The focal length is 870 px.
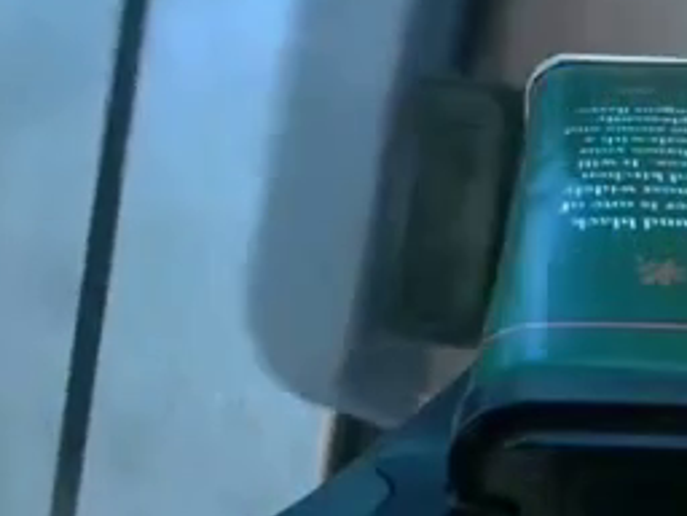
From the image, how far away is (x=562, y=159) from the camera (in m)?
0.091

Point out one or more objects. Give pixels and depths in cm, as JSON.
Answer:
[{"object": "dark green tin", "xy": [658, 232], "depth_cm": 7.6}]

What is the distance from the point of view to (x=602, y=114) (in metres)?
0.098

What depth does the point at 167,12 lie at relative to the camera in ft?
5.371

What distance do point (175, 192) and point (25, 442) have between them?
0.599 m

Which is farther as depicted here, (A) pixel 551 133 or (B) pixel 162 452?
(B) pixel 162 452

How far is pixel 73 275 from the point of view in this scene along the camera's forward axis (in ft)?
5.823

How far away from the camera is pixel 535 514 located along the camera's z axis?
62mm

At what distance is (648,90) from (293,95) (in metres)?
0.128

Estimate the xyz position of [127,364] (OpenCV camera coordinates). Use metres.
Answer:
(-0.366, 0.186, 1.675)

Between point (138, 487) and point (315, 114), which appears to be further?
point (138, 487)

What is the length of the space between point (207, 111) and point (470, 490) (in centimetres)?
154.4

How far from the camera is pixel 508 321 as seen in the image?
2.86 inches

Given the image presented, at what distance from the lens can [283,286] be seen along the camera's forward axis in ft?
0.703

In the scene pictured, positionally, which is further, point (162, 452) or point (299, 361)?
point (162, 452)

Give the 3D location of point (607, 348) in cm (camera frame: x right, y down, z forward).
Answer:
(2.0, 0.7, 6.4)

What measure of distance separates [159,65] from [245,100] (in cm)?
22.1

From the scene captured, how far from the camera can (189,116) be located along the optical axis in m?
1.596
